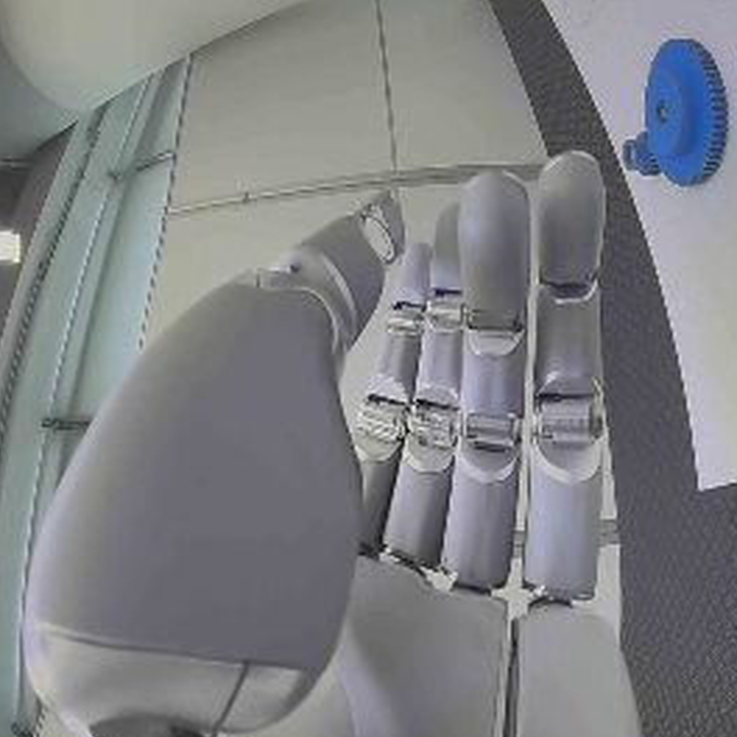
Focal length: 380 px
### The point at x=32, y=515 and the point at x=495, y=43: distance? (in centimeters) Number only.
280

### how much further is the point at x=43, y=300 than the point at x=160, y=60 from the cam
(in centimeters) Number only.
27

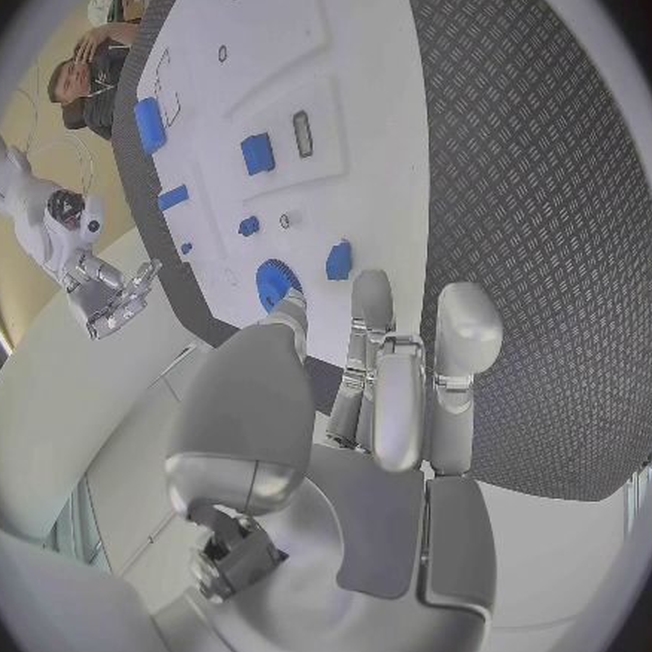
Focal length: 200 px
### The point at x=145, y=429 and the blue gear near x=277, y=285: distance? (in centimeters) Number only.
167

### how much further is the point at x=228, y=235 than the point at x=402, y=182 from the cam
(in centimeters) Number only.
11

